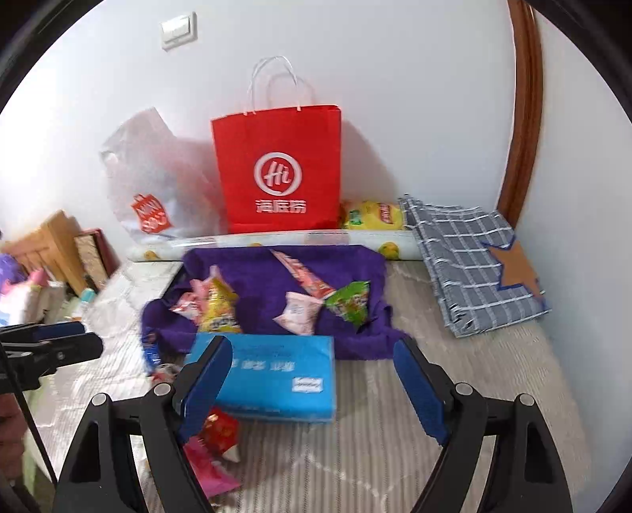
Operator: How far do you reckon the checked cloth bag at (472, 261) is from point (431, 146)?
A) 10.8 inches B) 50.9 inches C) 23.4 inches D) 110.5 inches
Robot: A
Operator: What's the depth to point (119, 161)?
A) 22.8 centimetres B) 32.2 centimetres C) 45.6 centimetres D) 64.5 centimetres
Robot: B
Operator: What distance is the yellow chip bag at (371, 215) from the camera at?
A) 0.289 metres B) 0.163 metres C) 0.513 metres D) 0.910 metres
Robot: C
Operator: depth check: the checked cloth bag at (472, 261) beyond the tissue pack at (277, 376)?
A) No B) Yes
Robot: B
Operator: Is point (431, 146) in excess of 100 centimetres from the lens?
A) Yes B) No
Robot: B
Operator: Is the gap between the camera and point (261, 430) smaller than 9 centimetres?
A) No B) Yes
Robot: A
